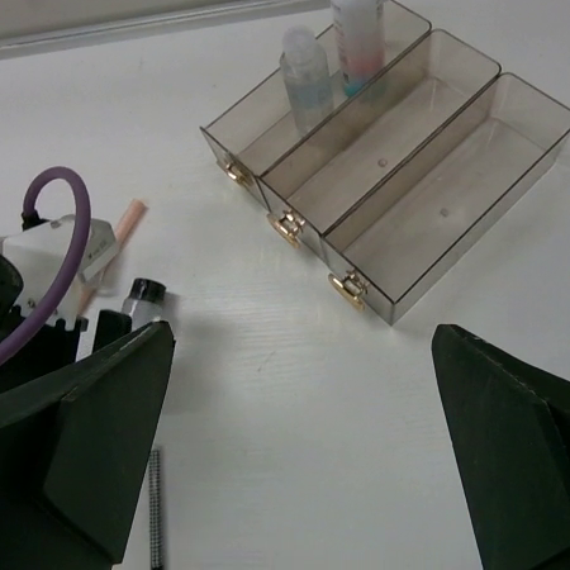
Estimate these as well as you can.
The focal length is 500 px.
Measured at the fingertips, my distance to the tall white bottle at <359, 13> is 35 centimetres.
